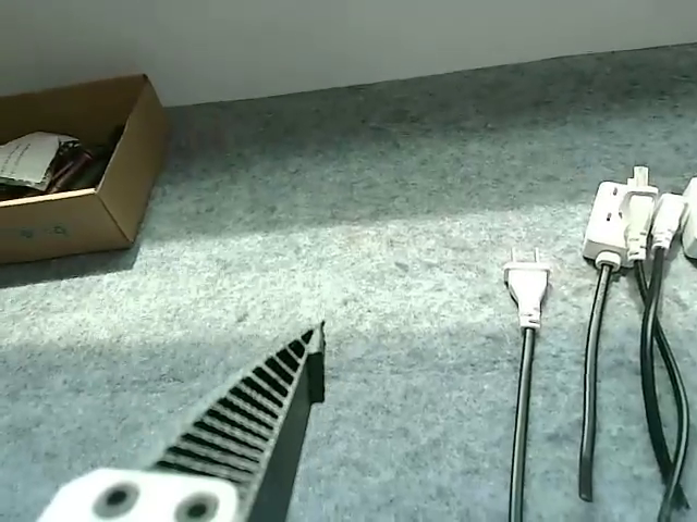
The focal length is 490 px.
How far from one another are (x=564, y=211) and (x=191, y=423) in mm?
275

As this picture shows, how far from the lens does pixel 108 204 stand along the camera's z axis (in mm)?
312

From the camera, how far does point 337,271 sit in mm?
296

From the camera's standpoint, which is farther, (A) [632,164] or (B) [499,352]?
(A) [632,164]

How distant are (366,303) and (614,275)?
13.5 cm

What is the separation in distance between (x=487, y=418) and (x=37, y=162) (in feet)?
1.19

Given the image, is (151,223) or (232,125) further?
(232,125)

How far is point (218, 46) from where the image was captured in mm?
417

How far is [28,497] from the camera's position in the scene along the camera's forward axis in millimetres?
228

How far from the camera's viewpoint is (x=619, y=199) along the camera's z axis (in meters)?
0.28

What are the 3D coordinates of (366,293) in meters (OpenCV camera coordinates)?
(0.010, 0.018, 0.281)

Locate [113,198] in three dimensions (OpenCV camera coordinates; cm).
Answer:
(-15.2, -4.1, 32.0)

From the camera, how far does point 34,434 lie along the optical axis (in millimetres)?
249

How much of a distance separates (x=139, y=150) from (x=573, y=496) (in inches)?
13.53

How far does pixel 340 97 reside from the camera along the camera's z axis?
1.415 feet

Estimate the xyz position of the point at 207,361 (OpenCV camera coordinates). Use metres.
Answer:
(-0.076, 0.054, 0.265)

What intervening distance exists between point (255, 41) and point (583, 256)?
310mm

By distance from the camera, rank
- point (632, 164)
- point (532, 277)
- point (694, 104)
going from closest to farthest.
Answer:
point (532, 277) < point (632, 164) < point (694, 104)

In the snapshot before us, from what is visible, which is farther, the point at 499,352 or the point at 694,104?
the point at 694,104

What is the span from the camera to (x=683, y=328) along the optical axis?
9.48 inches

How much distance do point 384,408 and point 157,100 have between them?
31.8 cm

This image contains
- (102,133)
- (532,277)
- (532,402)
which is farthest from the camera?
(102,133)

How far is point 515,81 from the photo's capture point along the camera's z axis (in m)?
0.41
